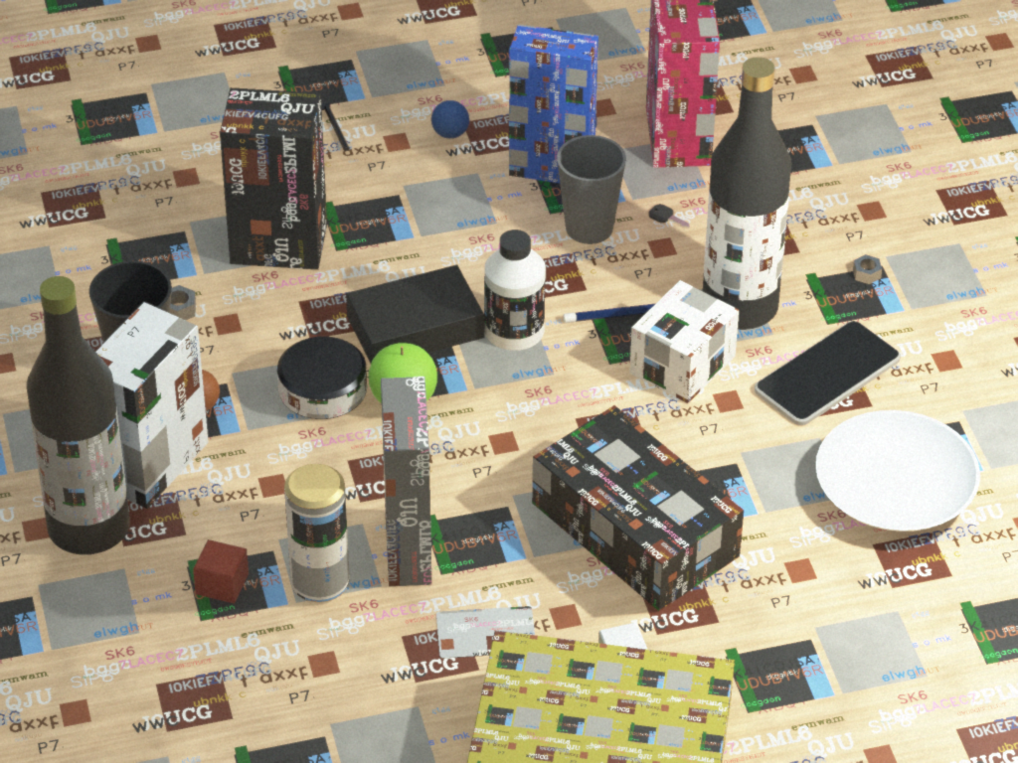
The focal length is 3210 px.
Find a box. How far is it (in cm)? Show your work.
Pixel: (637, 507)
Edge pixels: (560, 440), (715, 572)
Span in the image = √((715 - 560)² + (572 - 440)²) = 204 px
Physical span ≈ 18.7 cm
Depth = focal length · physical span / span in the image = 3210 · 18.7 / 204 = 294.2 cm
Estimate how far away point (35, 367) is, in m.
2.804
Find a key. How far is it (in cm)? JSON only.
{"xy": [665, 216], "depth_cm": 325.0}
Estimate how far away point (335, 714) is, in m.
2.802
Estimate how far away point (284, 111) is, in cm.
309.8
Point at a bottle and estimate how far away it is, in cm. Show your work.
Pixel: (514, 293)
Edge pixels: (484, 290), (544, 290)
Span in the image = 544 - 484 = 60 px
Physical span ≈ 5.7 cm
Depth = focal length · physical span / span in the image = 3210 · 5.7 / 60 = 304.9 cm
